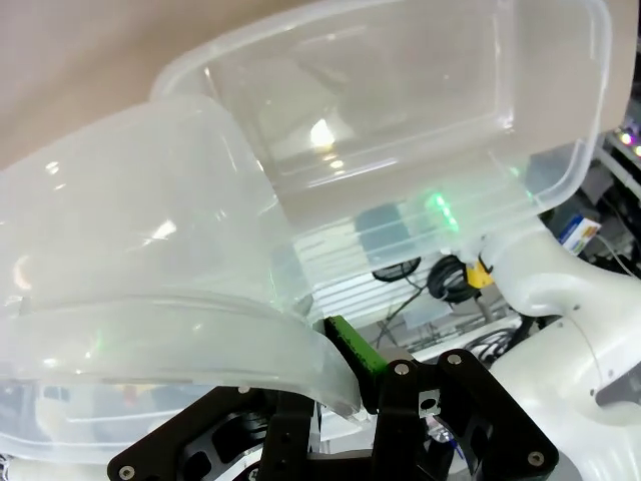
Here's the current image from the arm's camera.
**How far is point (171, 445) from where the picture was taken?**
78 millimetres

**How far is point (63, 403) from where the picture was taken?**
463 millimetres

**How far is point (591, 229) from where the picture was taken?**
1317 millimetres

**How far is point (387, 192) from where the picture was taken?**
378 millimetres

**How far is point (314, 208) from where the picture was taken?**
372 millimetres

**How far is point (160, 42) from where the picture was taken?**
226 millimetres

